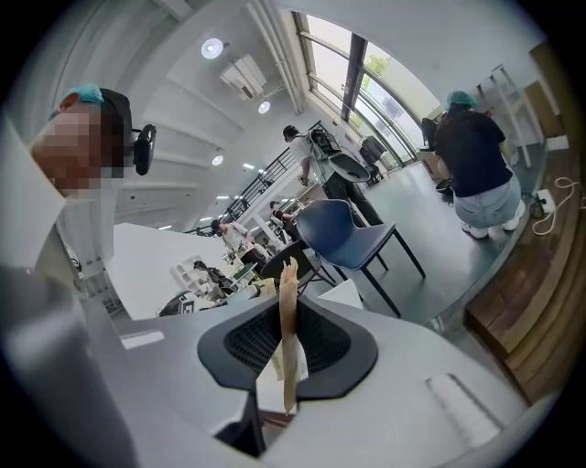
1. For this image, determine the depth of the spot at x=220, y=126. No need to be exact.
roughly 4.6m
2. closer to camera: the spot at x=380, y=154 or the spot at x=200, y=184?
the spot at x=380, y=154
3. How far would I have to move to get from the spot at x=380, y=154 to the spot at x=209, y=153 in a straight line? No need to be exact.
roughly 6.9m
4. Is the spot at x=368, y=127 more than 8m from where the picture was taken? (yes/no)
no
